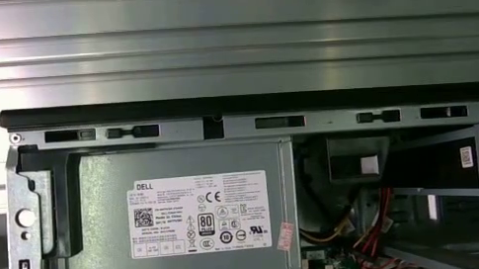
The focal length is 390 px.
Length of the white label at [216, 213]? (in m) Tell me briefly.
Roughly 0.077 meters at its longest.
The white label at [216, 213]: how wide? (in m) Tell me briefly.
About 0.042 meters, judging by the image.
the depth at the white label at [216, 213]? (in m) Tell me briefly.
0.216 meters from the camera.
